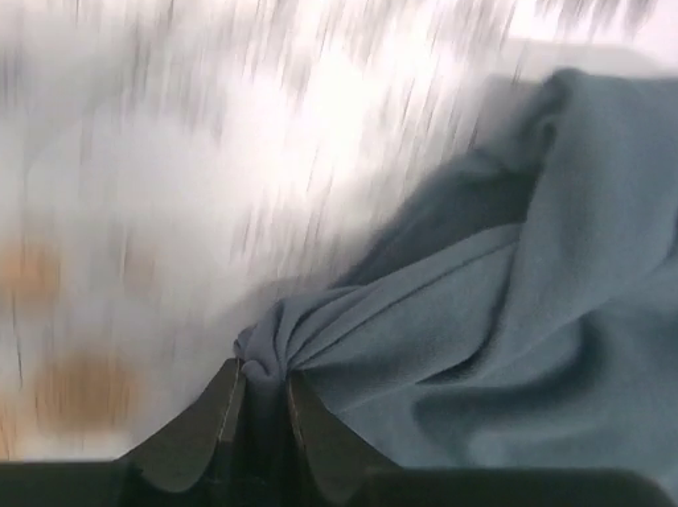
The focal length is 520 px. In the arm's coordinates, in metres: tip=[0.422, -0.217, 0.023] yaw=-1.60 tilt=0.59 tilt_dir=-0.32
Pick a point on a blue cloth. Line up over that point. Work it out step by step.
Blue cloth: at (517, 324)
Where the gripper would land: (262, 375)
Offset right in the image ≈ 0.064 m
Offset up in the image ≈ 0.019 m
Image right, in the arm's axes = (cos(yaw), sin(yaw)) = (cos(-1.60), sin(-1.60)) = (-0.029, -1.000)
Image up, in the arm's axes = (-sin(yaw), cos(yaw)) = (1.000, -0.029)
Move = offset right × image right + offset up × image up = 0.064 × (-0.029, -1.000) + 0.019 × (1.000, -0.029) = (0.017, -0.065) m
New position = tip + move = (0.422, -0.217) + (0.017, -0.065) = (0.439, -0.282) m
Length of the move = √(0.017² + (-0.065)²) = 0.067 m
Already lined up (within 0.02 m)? 0.067 ≥ 0.02, so no
